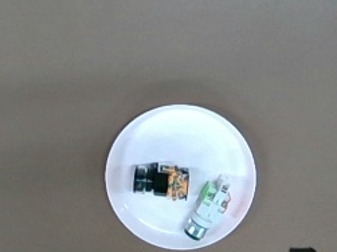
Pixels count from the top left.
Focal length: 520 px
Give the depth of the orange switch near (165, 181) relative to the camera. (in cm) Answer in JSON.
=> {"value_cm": 63.1}
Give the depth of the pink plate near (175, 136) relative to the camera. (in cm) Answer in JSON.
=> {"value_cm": 64.6}
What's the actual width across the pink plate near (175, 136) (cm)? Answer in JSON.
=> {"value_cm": 18.7}
